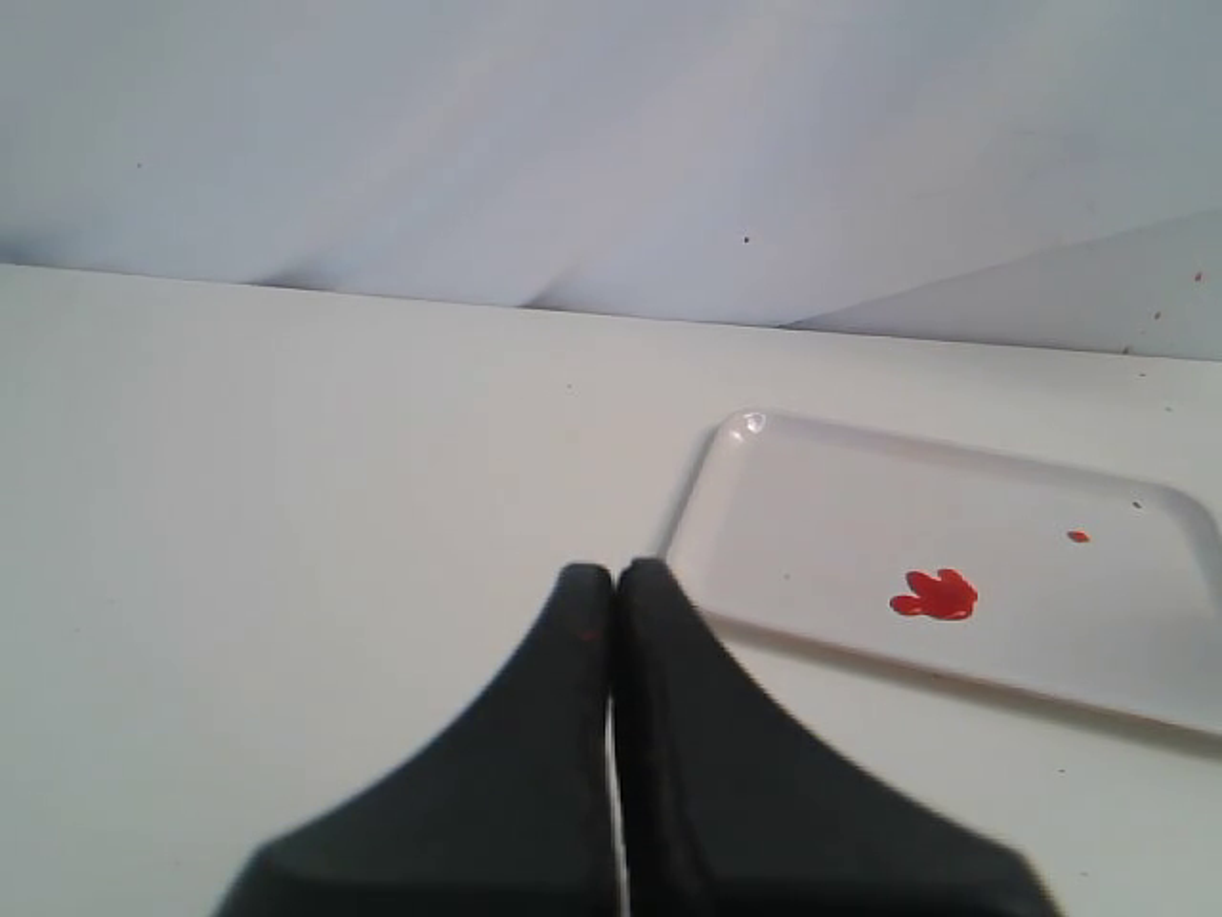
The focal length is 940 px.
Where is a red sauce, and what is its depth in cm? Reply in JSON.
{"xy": [948, 597], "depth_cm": 42.2}
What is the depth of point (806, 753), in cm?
7.4
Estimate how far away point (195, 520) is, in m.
0.45
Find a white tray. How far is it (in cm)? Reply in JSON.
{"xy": [808, 520], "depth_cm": 46.7}
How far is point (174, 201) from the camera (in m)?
0.65
